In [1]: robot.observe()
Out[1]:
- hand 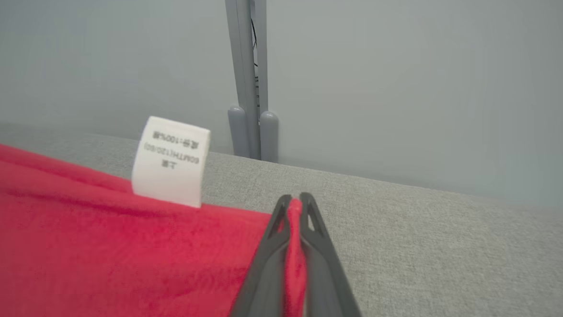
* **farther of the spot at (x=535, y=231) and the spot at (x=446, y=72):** spot at (x=446, y=72)
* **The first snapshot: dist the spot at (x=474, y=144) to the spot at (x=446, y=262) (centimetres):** 40.0
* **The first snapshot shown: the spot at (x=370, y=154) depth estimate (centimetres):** 50.5
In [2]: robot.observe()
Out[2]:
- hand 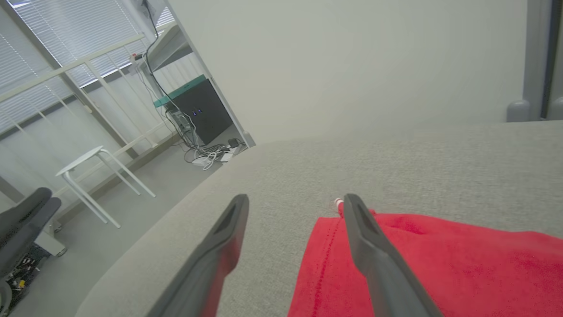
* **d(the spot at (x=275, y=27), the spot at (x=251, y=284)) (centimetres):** 71.2
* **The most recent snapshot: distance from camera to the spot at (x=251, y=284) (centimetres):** 21.7
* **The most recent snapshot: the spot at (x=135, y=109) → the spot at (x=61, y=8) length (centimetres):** 112.8
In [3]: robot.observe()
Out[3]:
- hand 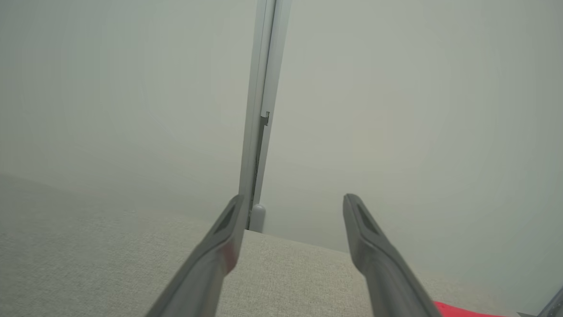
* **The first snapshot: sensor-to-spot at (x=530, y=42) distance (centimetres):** 32.0
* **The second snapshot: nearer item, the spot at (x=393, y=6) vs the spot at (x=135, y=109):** spot at (x=393, y=6)
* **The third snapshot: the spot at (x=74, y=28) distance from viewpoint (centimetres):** 61.4
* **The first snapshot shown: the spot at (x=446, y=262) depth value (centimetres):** 14.5
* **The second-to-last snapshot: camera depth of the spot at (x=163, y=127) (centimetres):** 310.9
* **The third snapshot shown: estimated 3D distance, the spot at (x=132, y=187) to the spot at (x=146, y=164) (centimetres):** 9.8
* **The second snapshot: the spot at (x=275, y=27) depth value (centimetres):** 72.2
